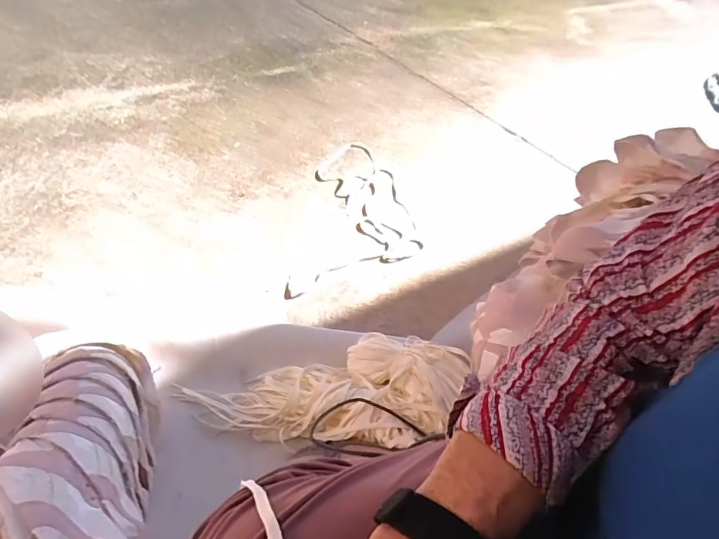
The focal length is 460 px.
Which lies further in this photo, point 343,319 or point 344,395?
point 343,319

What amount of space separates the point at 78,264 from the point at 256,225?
39.9cm

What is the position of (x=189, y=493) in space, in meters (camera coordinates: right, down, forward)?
(-0.248, 0.326, 0.665)

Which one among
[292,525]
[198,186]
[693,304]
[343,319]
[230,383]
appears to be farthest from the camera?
[198,186]

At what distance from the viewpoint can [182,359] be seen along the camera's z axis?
2.601ft

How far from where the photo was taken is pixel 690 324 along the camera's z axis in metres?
0.23

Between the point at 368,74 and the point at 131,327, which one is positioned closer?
the point at 131,327

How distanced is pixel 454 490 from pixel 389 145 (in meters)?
1.38

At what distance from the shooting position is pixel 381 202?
3.989ft

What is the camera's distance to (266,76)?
77.32 inches

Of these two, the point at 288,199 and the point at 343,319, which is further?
the point at 288,199

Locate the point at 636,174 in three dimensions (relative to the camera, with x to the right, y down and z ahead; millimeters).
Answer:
(409, -141, 674)

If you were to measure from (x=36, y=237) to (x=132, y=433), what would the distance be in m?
0.73

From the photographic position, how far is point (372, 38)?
2.38 meters

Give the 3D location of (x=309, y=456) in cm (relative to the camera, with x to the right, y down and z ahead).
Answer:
(-7.3, 27.3, 66.8)

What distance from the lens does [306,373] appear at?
29.63 inches

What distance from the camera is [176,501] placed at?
0.66 meters

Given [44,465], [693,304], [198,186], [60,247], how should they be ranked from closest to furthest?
[693,304] < [44,465] < [60,247] < [198,186]

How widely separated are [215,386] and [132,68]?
1.64 metres

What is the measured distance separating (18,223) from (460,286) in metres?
1.08

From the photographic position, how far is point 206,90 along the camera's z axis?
177.6 cm

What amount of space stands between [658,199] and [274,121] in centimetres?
126.6

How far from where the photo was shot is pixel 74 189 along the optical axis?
1227mm
